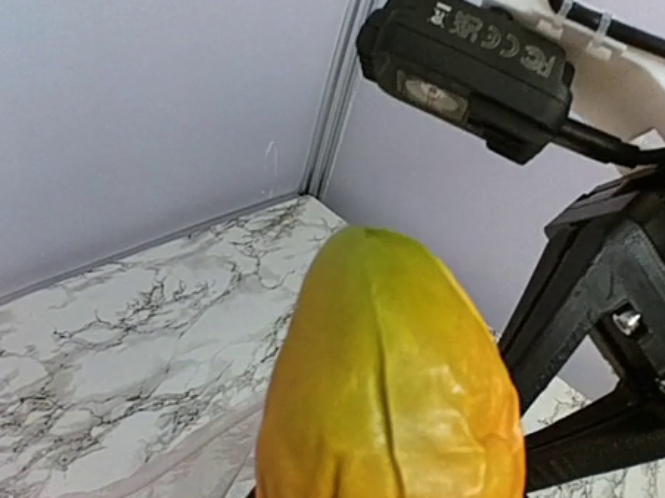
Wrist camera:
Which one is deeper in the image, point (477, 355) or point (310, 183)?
point (310, 183)

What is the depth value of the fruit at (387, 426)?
roughly 6.1 cm

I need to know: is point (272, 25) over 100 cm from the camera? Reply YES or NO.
NO

